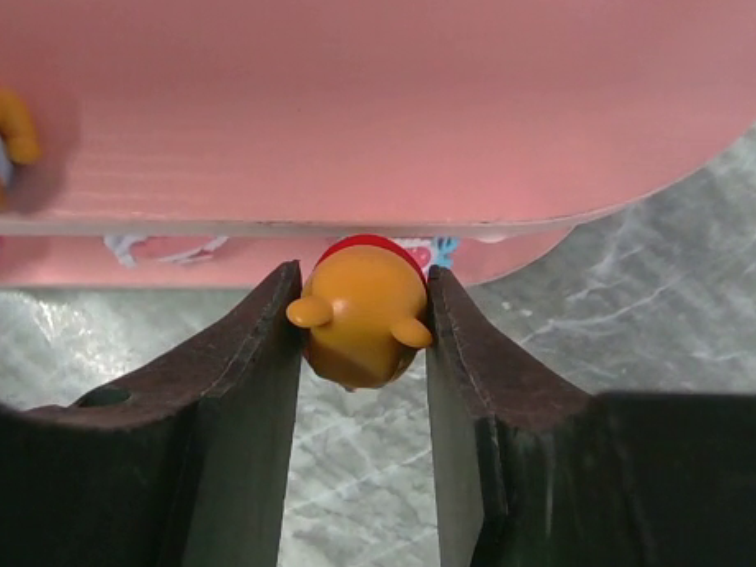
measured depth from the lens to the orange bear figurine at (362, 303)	11.3 cm
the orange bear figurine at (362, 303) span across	2.7 cm
